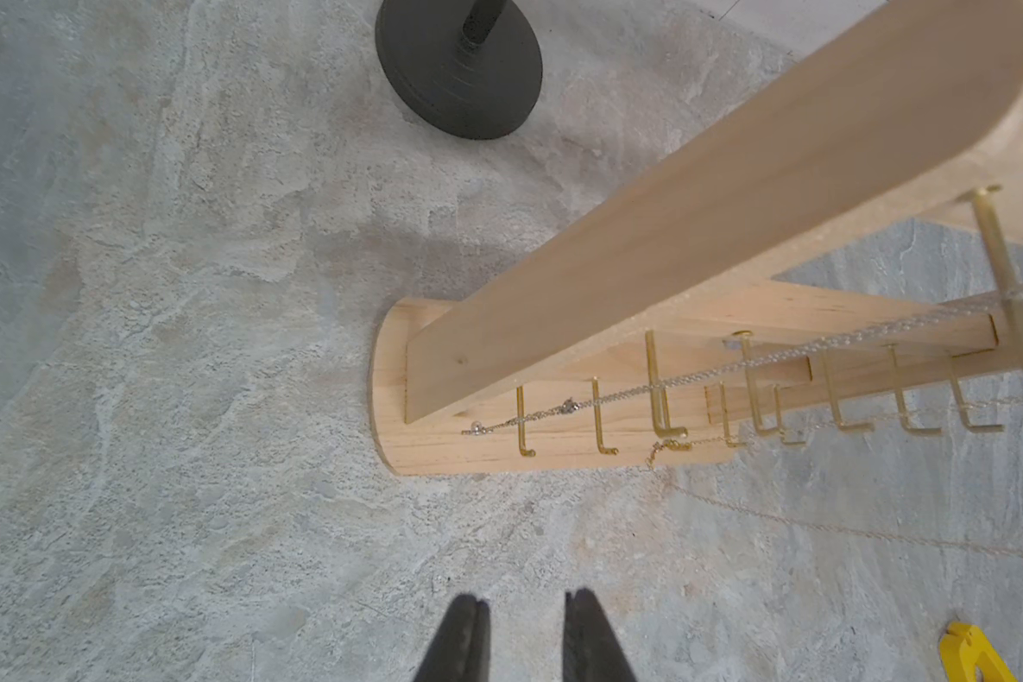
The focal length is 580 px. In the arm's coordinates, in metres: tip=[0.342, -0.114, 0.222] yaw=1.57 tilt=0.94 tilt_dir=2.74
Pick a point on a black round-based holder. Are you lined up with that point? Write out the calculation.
Black round-based holder: at (457, 70)
Where the gripper would land if lowered vertically: (317, 553)
Gap right in the picture ≈ 0.047 m
Gap up in the picture ≈ 0.256 m
Picture right, in the arm's axes = (cos(yaw), sin(yaw)) = (cos(1.57), sin(1.57)) = (0.001, 1.000)
Picture up, in the arm's axes = (-sin(yaw), cos(yaw)) = (-1.000, 0.001)
Move = gap right × picture right + gap up × picture up = 0.047 × (0.001, 1.000) + 0.256 × (-1.000, 0.001) = (-0.256, 0.047) m
Target = tip + move = (0.342, -0.114) + (-0.256, 0.047) = (0.086, -0.067) m
Length of the move = √((-0.256)² + 0.047²) = 0.260 m
Lined up (within 0.02 m)? 0.260 ≥ 0.02, so no
